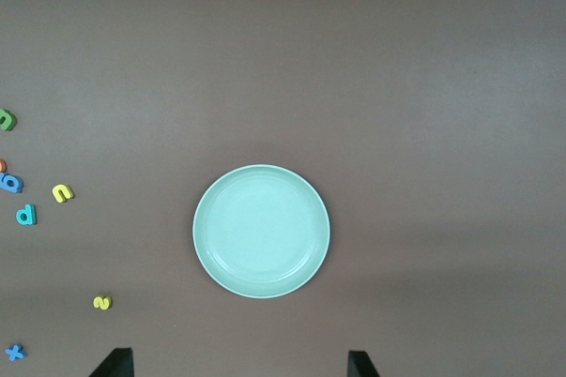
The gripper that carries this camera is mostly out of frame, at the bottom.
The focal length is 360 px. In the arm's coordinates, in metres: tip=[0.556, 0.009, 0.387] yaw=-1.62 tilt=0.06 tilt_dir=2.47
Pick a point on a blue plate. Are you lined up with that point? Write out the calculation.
Blue plate: pixel (260, 225)
Going straight down, the gripper lands at: (266, 224)
Gap right in the picture ~ -0.010 m
Gap up in the picture ~ -0.001 m
Picture right, in the arm's axes = (cos(yaw), sin(yaw)) = (cos(-1.62), sin(-1.62)) = (-0.049, -0.999)
Picture up, in the arm's axes = (-sin(yaw), cos(yaw)) = (0.999, -0.049)
Move = gap right * picture right + gap up * picture up = -0.010 * (-0.049, -0.999) + (-0.001) * (0.999, -0.049) = (-0.001, 0.010) m
New position = tip + move = (0.556, 0.009) + (-0.001, 0.010) = (0.555, 0.019) m
Length of the move = sqrt((-0.001)**2 + 0.010**2) = 0.010 m
Lined up (within 0.02 m)? 0.010 < 0.02, so yes
